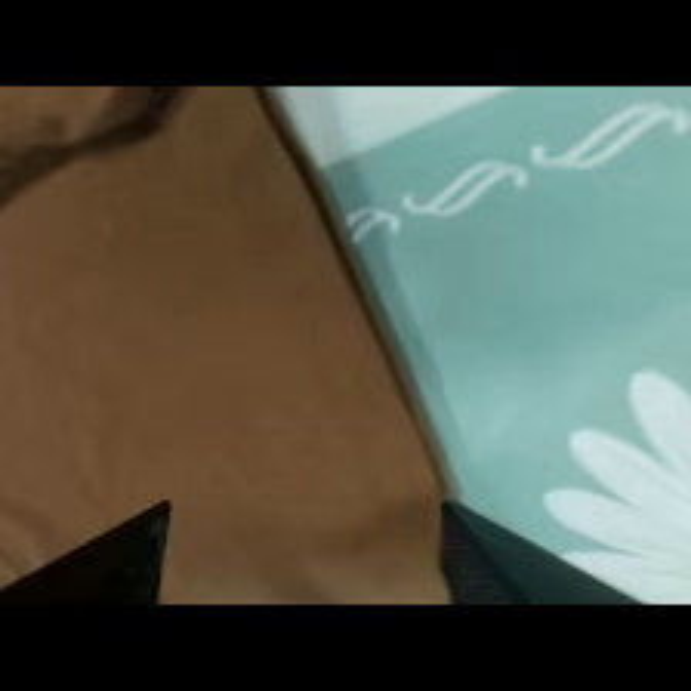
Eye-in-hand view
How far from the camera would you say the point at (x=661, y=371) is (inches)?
That's 7.0in.
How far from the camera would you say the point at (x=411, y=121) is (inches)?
That's 7.4in.
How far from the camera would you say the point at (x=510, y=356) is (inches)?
That's 7.8in.
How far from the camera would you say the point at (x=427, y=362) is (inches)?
That's 8.3in.
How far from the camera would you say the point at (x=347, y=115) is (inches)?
That's 7.8in.
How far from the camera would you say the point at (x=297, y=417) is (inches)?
That's 9.5in.
